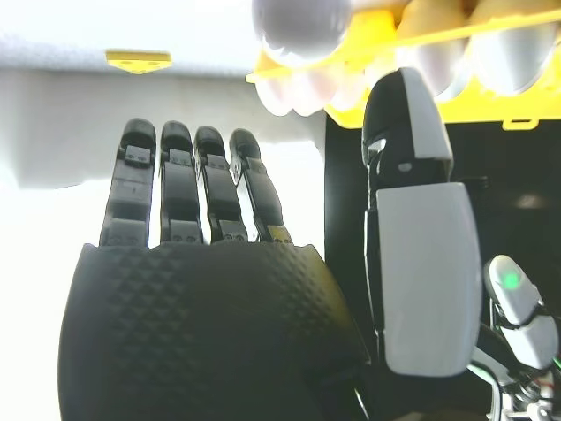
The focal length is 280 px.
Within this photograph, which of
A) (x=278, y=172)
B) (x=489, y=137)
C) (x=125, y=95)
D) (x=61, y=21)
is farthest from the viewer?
(x=489, y=137)

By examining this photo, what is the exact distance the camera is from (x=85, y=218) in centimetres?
32.5

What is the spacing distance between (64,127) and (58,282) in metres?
0.176

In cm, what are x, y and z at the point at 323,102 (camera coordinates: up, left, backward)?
(8.9, -3.6, -23.6)

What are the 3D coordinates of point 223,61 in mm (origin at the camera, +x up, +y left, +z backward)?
(167, 63, -320)

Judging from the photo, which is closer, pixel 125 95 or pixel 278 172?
pixel 125 95

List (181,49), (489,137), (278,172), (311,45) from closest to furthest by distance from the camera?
(311,45)
(181,49)
(278,172)
(489,137)

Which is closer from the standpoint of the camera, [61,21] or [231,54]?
[61,21]

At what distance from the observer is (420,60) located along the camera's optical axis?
165 mm

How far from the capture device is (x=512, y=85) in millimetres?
151

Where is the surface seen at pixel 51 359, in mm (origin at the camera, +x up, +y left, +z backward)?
(-174, 269, -305)

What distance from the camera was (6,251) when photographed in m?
0.284

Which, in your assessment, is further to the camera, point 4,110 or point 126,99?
point 126,99

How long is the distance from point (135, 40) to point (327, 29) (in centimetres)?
17.7

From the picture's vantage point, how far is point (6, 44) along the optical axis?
20.6cm

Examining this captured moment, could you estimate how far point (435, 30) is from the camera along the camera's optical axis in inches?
5.89

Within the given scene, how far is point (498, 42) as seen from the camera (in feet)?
0.454

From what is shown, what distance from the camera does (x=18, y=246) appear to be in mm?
289

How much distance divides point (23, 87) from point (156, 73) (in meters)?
0.146

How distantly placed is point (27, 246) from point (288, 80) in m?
0.325

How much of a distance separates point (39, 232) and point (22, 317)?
9.7 centimetres

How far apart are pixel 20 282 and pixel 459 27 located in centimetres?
44.3

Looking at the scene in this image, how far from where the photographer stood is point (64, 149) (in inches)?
12.23
